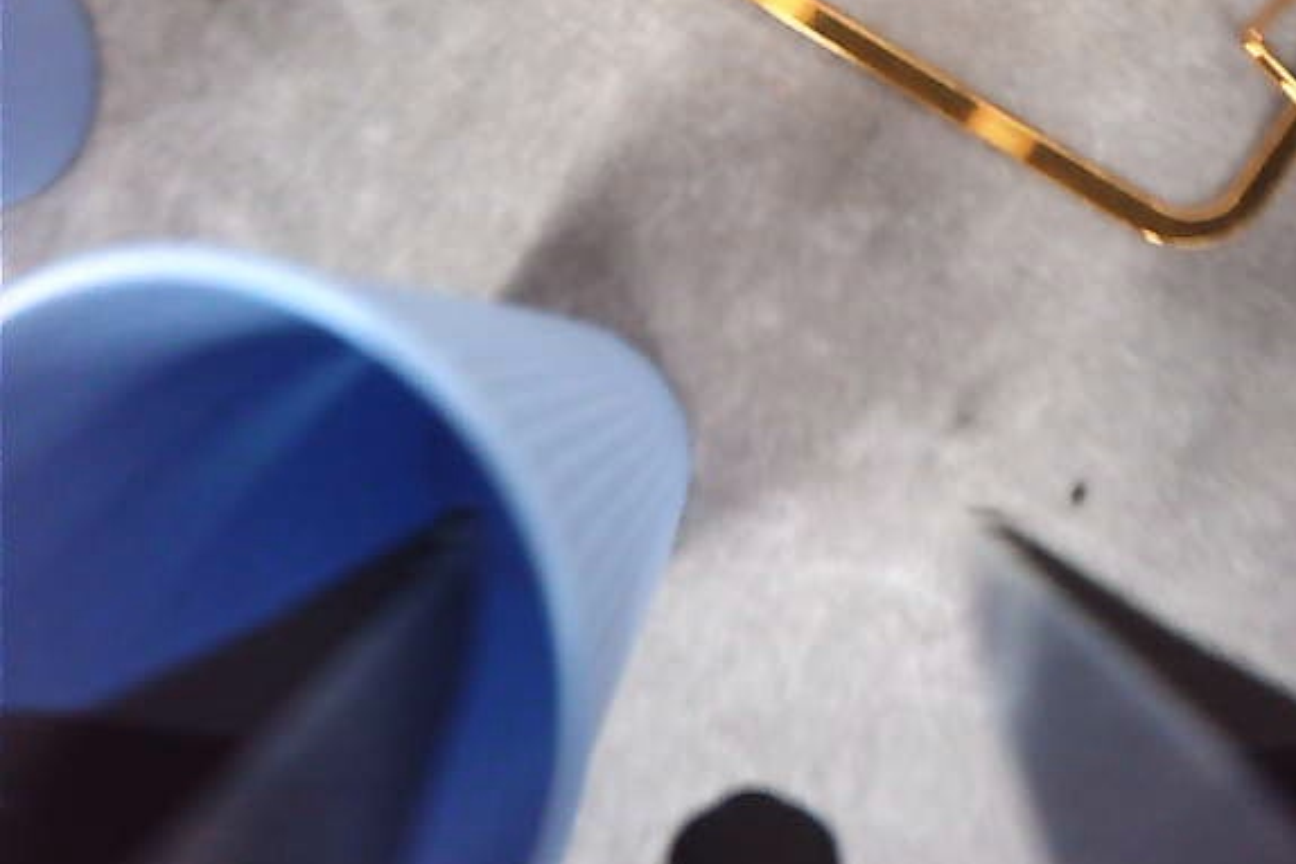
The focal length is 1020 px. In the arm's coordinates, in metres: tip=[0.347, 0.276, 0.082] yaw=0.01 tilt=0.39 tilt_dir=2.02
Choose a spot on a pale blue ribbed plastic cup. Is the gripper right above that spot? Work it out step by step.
Pale blue ribbed plastic cup: pixel (233, 427)
Spot straight below the gripper: (793, 462)
Offset right in the picture ≈ -0.078 m
Offset up in the picture ≈ 0.010 m
Picture right, in the arm's axes = (cos(yaw), sin(yaw)) = (cos(0.01), sin(0.01)) = (1.000, 0.010)
Picture up, in the arm's axes = (-sin(yaw), cos(yaw)) = (-0.010, 1.000)
Move = offset right × picture right + offset up × picture up = -0.078 × (1.000, 0.010) + 0.010 × (-0.010, 1.000) = (-0.078, 0.009) m
New position = tip + move = (0.347, 0.276) + (-0.078, 0.009) = (0.269, 0.285) m
Length of the move = √((-0.078)² + 0.009²) = 0.079 m
Lined up (within 0.02 m)? 0.079 ≥ 0.02, so no
